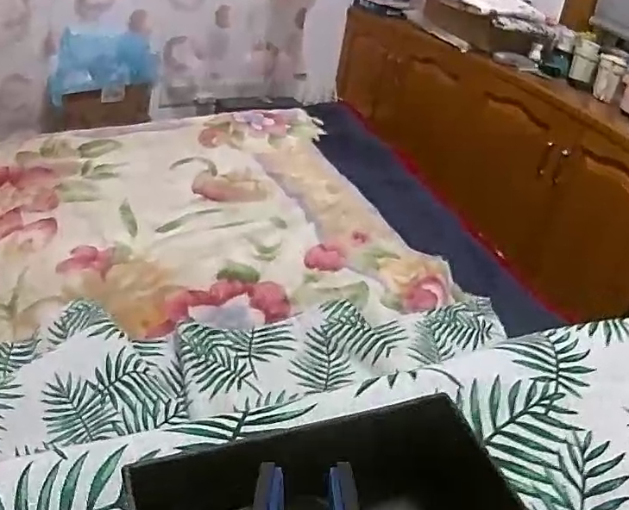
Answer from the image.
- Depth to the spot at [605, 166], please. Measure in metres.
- Somewhere near 1.212 metres.
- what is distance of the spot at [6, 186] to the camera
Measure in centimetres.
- Its depth is about 91.5 centimetres.
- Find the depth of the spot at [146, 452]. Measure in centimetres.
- The depth is 21.2 centimetres.
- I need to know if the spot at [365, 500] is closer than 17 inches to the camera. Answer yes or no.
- yes
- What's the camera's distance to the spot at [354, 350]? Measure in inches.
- Looks like 25.0 inches.
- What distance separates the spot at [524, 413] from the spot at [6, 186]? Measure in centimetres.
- It's about 99.3 centimetres.
